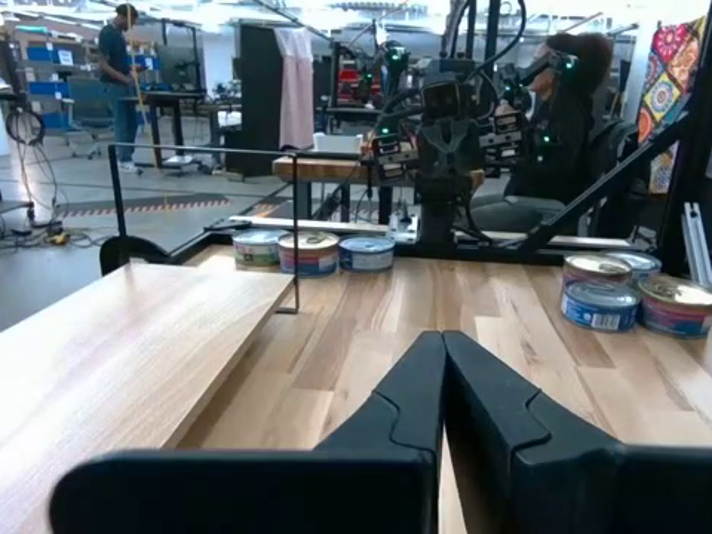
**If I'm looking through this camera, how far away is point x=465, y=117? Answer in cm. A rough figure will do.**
57 centimetres

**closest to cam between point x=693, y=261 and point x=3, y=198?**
Point x=693, y=261

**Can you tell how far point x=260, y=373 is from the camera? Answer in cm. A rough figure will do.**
44 centimetres

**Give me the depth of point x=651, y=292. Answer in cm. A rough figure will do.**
52 centimetres

